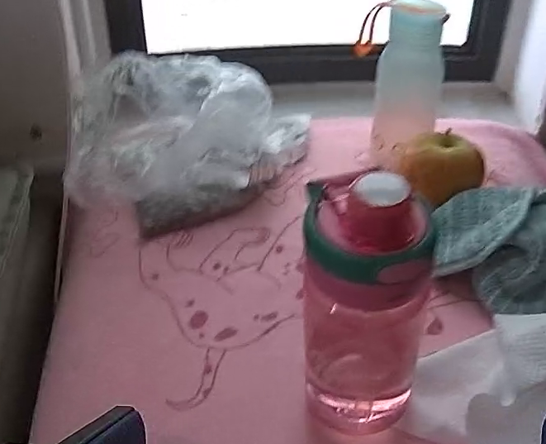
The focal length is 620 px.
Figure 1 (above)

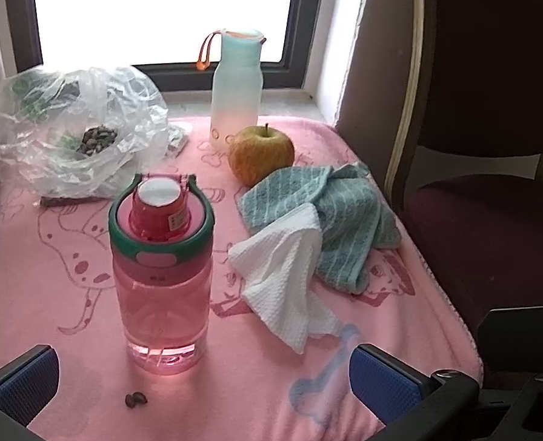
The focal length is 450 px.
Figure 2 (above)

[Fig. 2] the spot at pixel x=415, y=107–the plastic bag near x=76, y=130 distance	43.7 cm
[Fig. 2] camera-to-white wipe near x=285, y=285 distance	39.6 cm
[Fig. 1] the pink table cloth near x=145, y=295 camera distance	48.8 cm
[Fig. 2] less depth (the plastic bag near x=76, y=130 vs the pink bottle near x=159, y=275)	The pink bottle
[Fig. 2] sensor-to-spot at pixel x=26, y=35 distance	57.1 cm
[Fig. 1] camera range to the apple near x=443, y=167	52.0 cm
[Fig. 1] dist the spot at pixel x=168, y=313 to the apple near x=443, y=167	26.2 cm
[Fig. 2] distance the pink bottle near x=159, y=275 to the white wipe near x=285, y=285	15.3 cm
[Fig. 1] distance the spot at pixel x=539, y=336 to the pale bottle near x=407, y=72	29.0 cm
